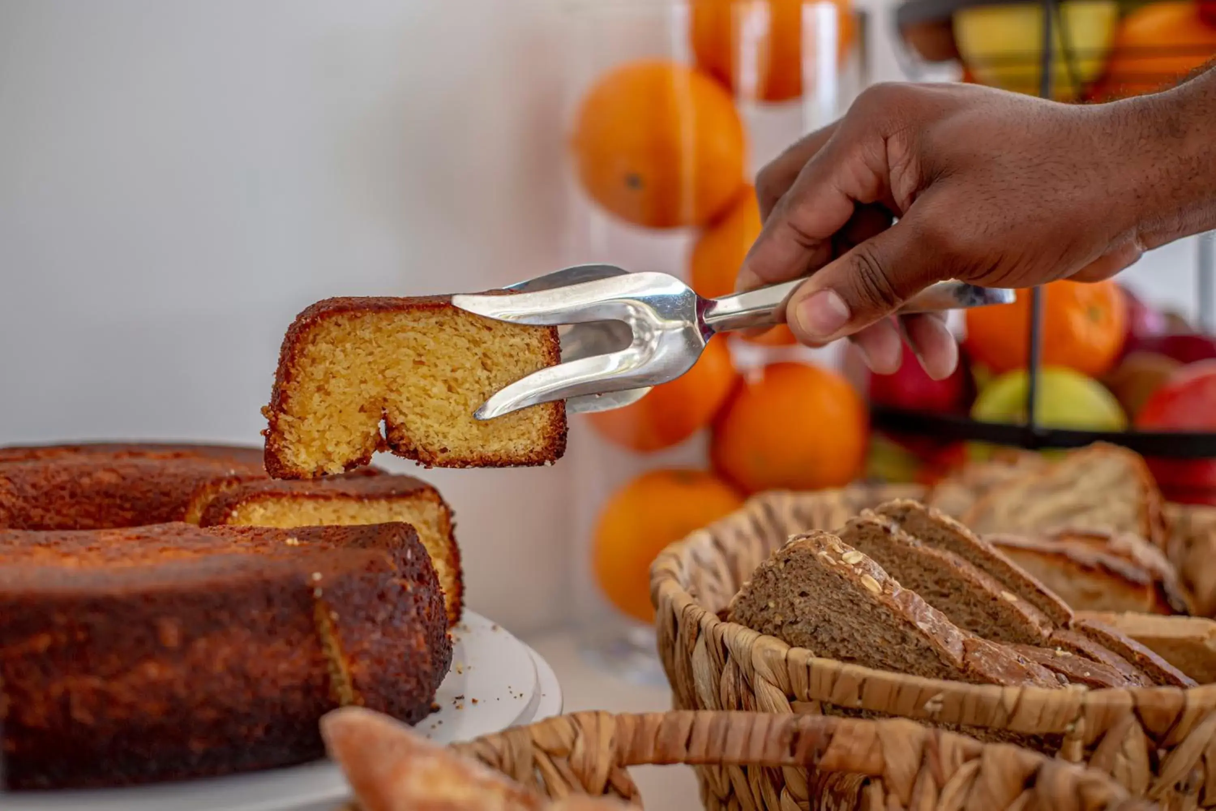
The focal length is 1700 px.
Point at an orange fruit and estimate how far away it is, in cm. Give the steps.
Position in the image: (659, 145)
Edges: (583, 101), (738, 191)
Size in the image = √((738 − 583)² + (191 − 101)²) = 179 px
Real size ≈ 8.1 cm
Distance from the camera = focal length × real size / size in the image = 1700 × 8.1 / 179 = 76.9 cm
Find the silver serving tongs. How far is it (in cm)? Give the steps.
Position in the image: (642, 329)
Edges: (452, 304), (1007, 290)
Size in the image = √((1007 − 452)² + (304 − 290)²) = 555 px
Real size ≈ 19.3 cm
Distance from the camera = focal length × real size / size in the image = 1700 × 19.3 / 555 = 59.1 cm
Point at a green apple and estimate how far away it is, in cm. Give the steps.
Position in the image: (1050, 404)
Edges: (972, 406), (1118, 400)
Size in the image = √((1118 − 972)² + (406 − 400)²) = 146 px
Real size ≈ 7.3 cm
Distance from the camera = focal length × real size / size in the image = 1700 × 7.3 / 146 = 85.0 cm
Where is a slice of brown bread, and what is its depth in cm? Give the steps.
Position in the image: (866, 616)
Edges: (754, 575), (1058, 685)
Size in the image = √((1058 − 754)² + (685 − 575)²) = 323 px
Real size ≈ 10.8 cm
Distance from the camera = focal length × real size / size in the image = 1700 × 10.8 / 323 = 56.8 cm
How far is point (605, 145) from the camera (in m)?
0.772
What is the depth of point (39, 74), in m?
0.690
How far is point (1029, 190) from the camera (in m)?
0.567
